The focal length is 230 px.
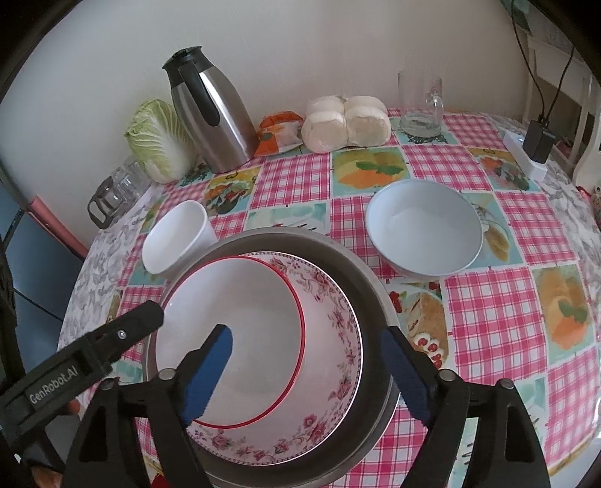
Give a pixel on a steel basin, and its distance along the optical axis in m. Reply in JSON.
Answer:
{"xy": [368, 296], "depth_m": 0.160}

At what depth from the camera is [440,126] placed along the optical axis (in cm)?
31.2

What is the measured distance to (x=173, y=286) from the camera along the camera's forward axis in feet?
0.698

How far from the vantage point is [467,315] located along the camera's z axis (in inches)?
7.09

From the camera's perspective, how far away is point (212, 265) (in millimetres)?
162

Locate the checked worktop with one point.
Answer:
(508,319)

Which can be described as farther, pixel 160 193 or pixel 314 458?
pixel 160 193

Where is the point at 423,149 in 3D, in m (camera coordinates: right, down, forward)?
(0.198, -0.192, 0.313)

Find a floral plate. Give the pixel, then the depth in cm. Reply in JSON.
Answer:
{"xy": [331, 330], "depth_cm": 17.4}

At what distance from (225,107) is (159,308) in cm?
37.3

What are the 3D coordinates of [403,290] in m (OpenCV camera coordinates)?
(0.099, 0.026, 0.214)

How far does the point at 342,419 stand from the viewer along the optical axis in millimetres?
121

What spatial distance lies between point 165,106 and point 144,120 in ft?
0.201

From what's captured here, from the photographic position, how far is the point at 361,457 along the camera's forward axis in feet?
0.337

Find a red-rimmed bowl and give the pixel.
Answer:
(240, 337)

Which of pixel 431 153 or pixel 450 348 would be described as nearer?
pixel 450 348

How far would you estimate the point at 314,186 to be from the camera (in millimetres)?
323

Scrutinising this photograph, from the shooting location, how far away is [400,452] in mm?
136

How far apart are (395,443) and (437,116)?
452mm

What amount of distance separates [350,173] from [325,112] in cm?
11.7

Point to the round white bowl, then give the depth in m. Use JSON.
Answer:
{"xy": [424, 228], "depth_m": 0.211}

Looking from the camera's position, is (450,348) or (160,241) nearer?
(450,348)
